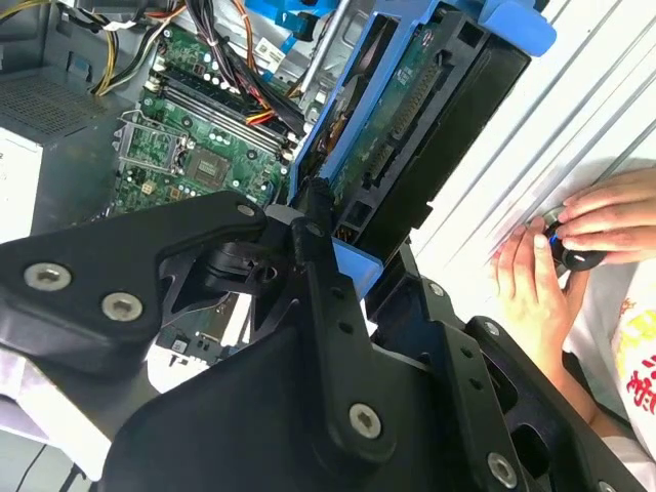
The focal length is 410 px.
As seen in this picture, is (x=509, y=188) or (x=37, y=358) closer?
(x=37, y=358)

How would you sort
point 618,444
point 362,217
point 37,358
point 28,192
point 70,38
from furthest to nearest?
point 618,444 → point 70,38 → point 28,192 → point 362,217 → point 37,358

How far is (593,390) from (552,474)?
0.786m

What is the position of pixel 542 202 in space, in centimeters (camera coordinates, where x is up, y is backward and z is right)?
(4.8, -46.8, 25.1)

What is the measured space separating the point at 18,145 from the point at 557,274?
0.538m

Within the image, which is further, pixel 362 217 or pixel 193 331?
pixel 193 331

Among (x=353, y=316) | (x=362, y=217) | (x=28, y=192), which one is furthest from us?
(x=28, y=192)

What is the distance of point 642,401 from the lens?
1.762ft

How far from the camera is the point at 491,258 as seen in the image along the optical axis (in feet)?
1.667

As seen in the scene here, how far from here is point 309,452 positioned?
0.062 m

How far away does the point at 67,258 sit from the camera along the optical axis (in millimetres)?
68

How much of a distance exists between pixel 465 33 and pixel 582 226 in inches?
15.83

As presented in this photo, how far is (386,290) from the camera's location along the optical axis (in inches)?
5.31

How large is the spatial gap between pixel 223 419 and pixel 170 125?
42.8 centimetres

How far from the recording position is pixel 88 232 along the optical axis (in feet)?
0.248

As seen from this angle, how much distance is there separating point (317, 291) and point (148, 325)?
3.4cm

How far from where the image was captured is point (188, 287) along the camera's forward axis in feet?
0.351

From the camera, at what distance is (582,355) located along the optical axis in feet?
2.164

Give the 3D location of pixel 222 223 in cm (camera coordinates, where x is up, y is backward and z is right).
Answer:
(0.5, -9.9, -2.5)

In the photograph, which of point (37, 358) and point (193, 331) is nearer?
point (37, 358)

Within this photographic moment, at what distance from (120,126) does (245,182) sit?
0.139 meters

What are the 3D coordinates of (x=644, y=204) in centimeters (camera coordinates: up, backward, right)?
(3.9, -39.9, 31.6)

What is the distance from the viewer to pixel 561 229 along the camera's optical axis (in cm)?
44.6
